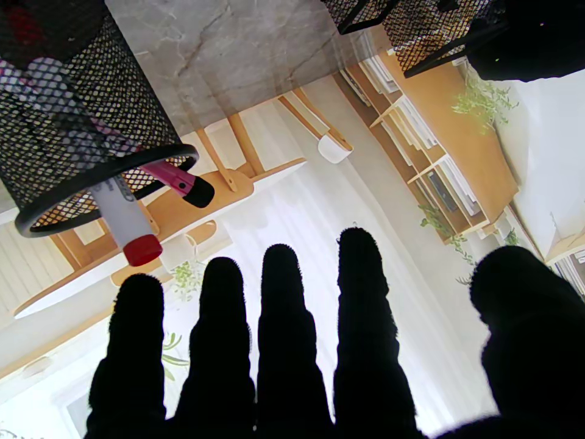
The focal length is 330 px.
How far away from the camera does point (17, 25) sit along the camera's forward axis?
0.470 ft

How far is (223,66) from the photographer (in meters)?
0.327

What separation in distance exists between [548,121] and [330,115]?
50.6 cm

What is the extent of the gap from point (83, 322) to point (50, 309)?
43mm

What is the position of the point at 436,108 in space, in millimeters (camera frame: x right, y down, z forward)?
(261, -201, 600)

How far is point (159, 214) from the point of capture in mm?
442

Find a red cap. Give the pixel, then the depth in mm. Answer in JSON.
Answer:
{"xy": [142, 250], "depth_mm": 128}

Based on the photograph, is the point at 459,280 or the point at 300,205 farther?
the point at 459,280

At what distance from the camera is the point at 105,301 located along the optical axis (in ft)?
1.362

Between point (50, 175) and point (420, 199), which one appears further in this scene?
point (420, 199)

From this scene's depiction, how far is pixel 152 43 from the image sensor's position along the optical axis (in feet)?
0.778

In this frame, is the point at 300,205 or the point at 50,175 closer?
the point at 50,175

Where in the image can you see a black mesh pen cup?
(49,122)

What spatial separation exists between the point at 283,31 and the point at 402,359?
1.416 ft

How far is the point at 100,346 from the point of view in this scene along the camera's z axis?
406 mm

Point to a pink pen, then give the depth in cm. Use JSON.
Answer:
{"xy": [178, 179], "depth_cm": 19.2}

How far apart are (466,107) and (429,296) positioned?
0.373 m

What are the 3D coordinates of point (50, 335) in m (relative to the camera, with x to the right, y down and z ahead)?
(-0.291, 0.139, 0.400)

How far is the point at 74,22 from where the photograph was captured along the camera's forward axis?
0.524ft

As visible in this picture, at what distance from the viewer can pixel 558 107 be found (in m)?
0.705
